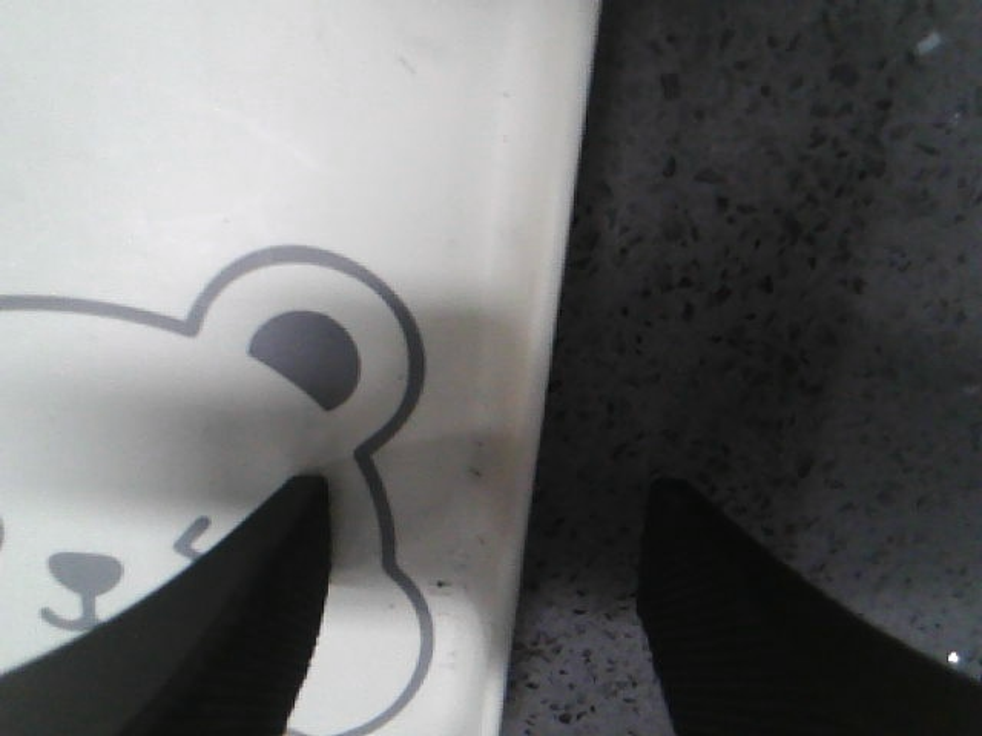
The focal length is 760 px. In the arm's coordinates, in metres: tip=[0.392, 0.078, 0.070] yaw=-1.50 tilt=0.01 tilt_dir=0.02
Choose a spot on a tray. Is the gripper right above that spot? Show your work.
Tray: pixel (307, 137)
Going straight down, the gripper lands at: (492, 509)
Gap right in the image ≈ -0.028 m
Gap up in the image ≈ 0.059 m
Image right, in the arm's axes = (cos(yaw), sin(yaw)) = (cos(-1.50), sin(-1.50)) = (0.071, -0.997)
Image up, in the arm's axes = (-sin(yaw), cos(yaw)) = (0.997, 0.071)
Move = gap right × image right + gap up × image up = -0.028 × (0.071, -0.997) + 0.059 × (0.997, 0.071) = (0.057, 0.032) m
New position = tip + move = (0.392, 0.078) + (0.057, 0.032) = (0.449, 0.110) m
Length of the move = √(0.057² + 0.032²) = 0.065 m
Lined up (within 0.02 m)? 0.065 ≥ 0.02, so no
